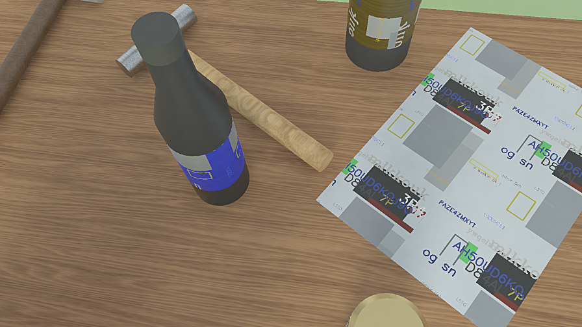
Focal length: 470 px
Report the point-to-point distance between the bottle at [191, 113] and the hammer at [241, 101]. (Unit: millimeters) A rough figure will do.

approximately 172 millimeters

distance camera the bottle at [191, 113]
(Unit: millimeters) A rough figure will do.

approximately 343 millimeters

What's the depth of the hammer at [241, 101] in this frame? (Unit: millimeters) A rough figure will do.

approximately 511 millimeters

Would you say the spot at pixel [364, 174] is behind the spot at pixel [451, 7], depth-wise, from the camera's view?

no

From where this photo was taken, how far away is the spot at pixel [486, 111]? (Unit: millimeters) A rough figure will do.

approximately 519 millimeters

From where the camera stands, is the spot at pixel [343, 30] or the spot at pixel [530, 213] closer?

the spot at pixel [530, 213]

In terms of depth, which comes first from the camera: the spot at pixel [215, 71] or the spot at pixel [202, 168]?

the spot at pixel [202, 168]

